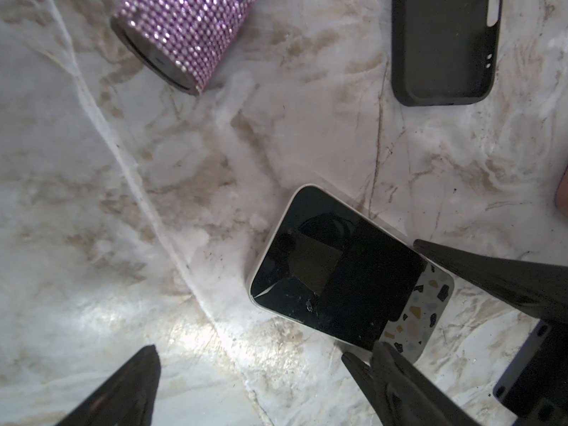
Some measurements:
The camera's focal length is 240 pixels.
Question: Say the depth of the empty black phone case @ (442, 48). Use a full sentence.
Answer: The empty black phone case @ (442, 48) lies at roughly 157mm from the camera.

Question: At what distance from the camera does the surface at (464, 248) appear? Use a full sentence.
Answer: The camera is separated from the surface at (464, 248) by 195mm.

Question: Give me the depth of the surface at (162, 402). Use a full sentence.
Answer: The surface at (162, 402) lies at roughly 127mm from the camera.

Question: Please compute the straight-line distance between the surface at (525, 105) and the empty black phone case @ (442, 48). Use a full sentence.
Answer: The distance from the surface at (525, 105) to the empty black phone case @ (442, 48) is 97mm.

